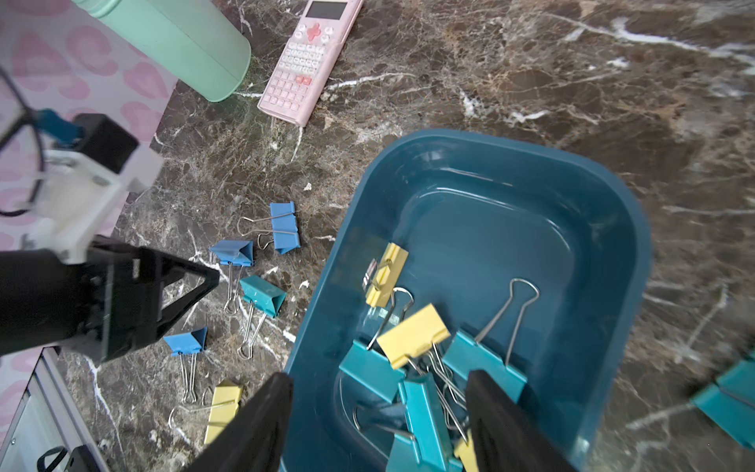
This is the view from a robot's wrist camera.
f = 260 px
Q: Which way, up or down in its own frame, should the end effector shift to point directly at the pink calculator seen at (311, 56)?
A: Up
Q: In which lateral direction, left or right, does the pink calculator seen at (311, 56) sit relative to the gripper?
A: Left
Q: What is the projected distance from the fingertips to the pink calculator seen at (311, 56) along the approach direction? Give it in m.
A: 0.308 m
